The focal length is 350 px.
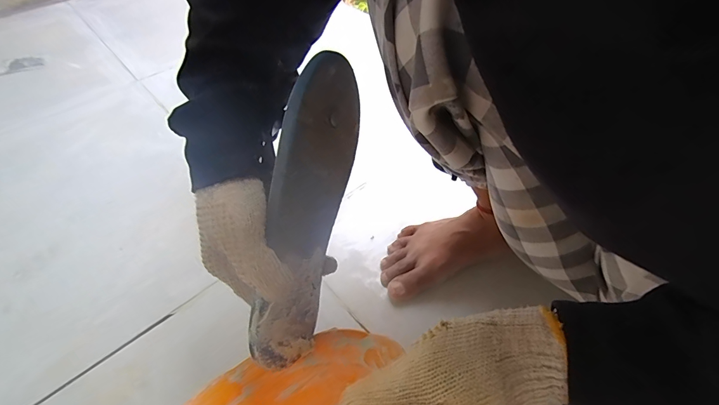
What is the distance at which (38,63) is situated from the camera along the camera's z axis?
966 millimetres

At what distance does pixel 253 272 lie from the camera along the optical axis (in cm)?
23.8

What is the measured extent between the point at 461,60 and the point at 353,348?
0.233 metres

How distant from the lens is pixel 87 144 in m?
0.697

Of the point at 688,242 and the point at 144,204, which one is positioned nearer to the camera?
the point at 688,242

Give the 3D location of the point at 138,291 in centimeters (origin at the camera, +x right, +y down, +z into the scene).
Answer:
(-29.1, 11.6, 46.6)

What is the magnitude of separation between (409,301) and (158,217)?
0.401 meters

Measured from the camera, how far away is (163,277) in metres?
0.480

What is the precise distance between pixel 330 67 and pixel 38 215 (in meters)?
0.601

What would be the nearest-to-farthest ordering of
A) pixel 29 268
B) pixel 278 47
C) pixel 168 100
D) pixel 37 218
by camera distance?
pixel 278 47 → pixel 29 268 → pixel 37 218 → pixel 168 100

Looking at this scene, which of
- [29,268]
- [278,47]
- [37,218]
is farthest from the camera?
[37,218]

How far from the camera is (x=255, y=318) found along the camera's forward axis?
0.256 meters

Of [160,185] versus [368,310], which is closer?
[368,310]

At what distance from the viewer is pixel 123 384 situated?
15.28 inches

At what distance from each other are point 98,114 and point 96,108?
3.0 cm

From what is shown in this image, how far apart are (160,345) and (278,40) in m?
0.369

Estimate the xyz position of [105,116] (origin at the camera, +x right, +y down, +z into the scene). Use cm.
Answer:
(-53.9, -18.2, 75.2)

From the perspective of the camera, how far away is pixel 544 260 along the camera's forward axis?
33.0 centimetres

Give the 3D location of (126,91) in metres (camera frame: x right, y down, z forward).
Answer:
(-0.519, -0.248, 0.790)

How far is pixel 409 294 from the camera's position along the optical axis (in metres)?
0.434

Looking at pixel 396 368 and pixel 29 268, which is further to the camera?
pixel 29 268

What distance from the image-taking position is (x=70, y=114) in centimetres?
78.4

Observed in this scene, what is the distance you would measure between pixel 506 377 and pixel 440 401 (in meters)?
0.036
